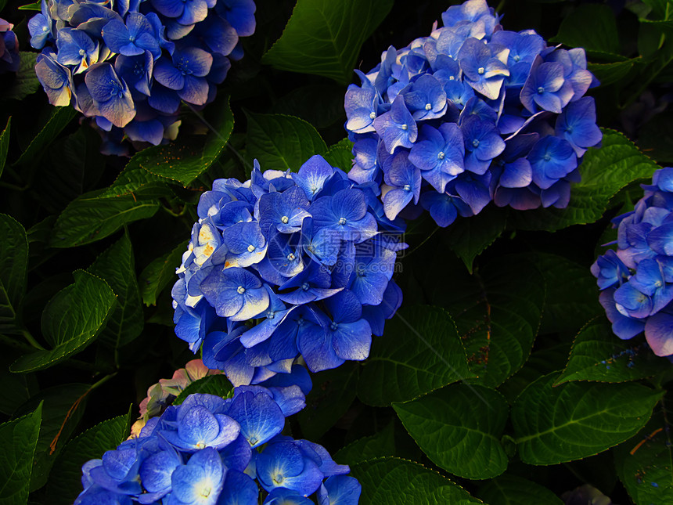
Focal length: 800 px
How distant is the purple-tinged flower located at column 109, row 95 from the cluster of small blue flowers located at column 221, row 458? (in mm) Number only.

297

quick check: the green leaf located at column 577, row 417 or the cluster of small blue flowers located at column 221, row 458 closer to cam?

cluster of small blue flowers

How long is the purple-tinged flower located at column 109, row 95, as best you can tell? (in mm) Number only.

48

